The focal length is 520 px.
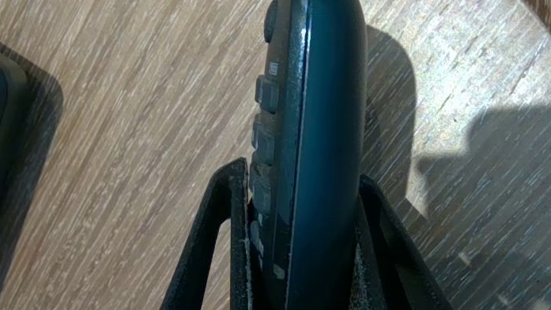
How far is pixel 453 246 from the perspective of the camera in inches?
5.40

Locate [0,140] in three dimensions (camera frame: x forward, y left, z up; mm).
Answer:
(165, 89, 5)

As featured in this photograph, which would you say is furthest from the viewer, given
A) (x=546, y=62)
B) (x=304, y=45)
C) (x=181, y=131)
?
(x=181, y=131)

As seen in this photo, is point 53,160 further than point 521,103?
Yes

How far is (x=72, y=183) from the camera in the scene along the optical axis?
0.590 feet

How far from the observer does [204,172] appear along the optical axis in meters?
0.16

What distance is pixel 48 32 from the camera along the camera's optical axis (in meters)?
0.18

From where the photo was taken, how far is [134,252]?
0.17 meters

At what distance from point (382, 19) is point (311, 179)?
64 mm

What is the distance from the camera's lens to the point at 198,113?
0.16m

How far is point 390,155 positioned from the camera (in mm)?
141

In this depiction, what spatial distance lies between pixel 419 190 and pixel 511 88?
3.3cm

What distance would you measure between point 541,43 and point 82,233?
15.2 centimetres

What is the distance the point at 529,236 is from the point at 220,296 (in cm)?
8.8

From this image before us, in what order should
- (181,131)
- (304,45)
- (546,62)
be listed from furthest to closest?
1. (181,131)
2. (546,62)
3. (304,45)

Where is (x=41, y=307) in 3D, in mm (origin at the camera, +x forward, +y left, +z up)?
(190, 90, -58)

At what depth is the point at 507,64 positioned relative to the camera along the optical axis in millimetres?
129

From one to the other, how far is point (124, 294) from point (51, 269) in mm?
33

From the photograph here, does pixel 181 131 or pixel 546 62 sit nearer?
pixel 546 62

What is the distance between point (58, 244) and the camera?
0.18 metres

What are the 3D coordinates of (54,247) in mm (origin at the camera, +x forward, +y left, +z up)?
(185, 82, -34)

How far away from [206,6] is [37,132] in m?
0.08
